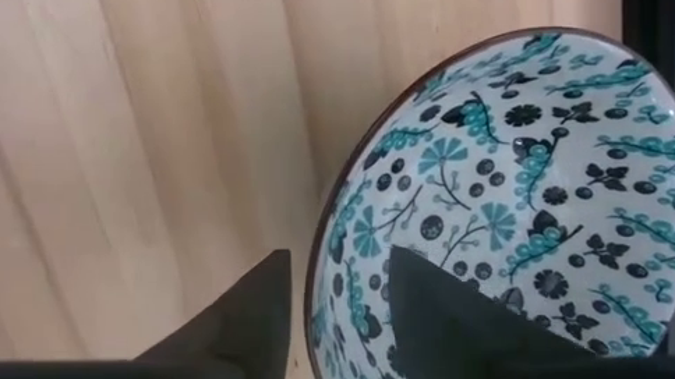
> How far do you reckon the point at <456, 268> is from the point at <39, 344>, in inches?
approx 5.4 inches
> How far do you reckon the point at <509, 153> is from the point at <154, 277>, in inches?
approx 4.8 inches
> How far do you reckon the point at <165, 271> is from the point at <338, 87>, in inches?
approx 3.2 inches
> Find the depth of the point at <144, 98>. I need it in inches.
Roughly 5.0 inches from the viewpoint.
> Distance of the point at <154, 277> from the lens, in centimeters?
It's roughly 13.8 centimeters from the lens.
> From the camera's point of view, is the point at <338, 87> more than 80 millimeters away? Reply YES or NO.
YES
